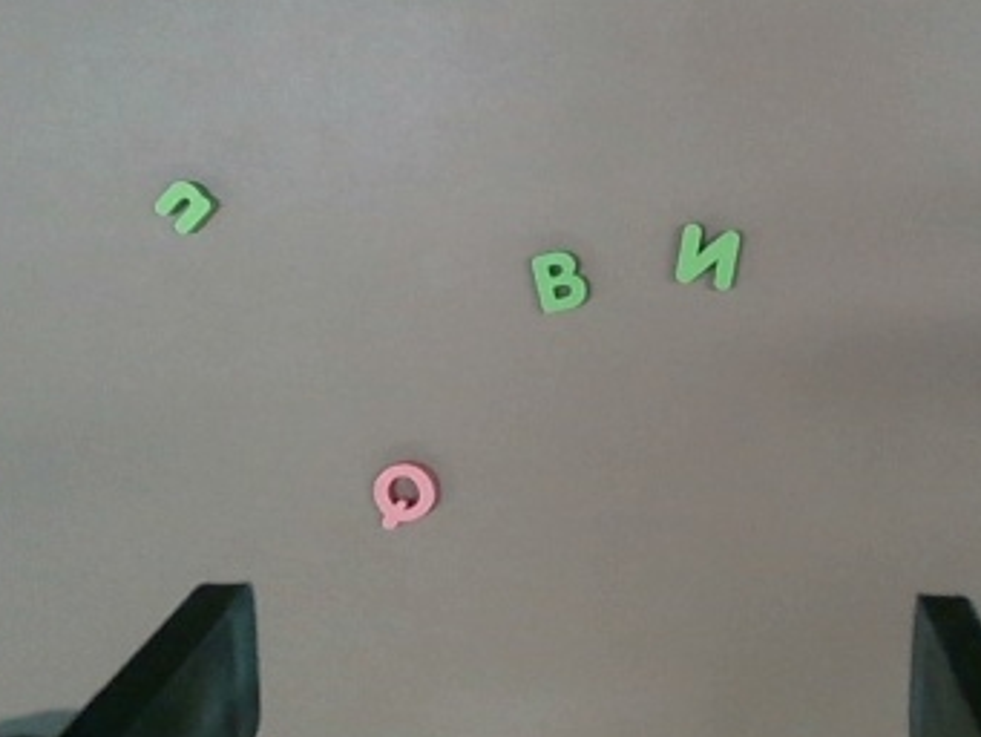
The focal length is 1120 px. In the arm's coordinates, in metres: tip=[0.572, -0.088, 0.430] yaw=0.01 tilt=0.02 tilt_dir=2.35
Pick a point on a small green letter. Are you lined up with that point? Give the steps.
Small green letter: at (553, 272)
Where the gripper would land: (651, 285)
Gap right in the picture ≈ -0.052 m
Gap up in the picture ≈ 0.009 m
Picture right, in the arm's axes = (cos(yaw), sin(yaw)) = (cos(0.01), sin(0.01)) = (1.000, 0.010)
Picture up, in the arm's axes = (-sin(yaw), cos(yaw)) = (-0.010, 1.000)
Move = gap right × picture right + gap up × picture up = -0.052 × (1.000, 0.010) + 0.009 × (-0.010, 1.000) = (-0.052, 0.008) m
Target = tip + move = (0.572, -0.088) + (-0.052, 0.008) = (0.520, -0.080) m
Length of the move = √((-0.052)² + 0.008²) = 0.053 m
Lined up (within 0.02 m)? 0.053 ≥ 0.02, so no
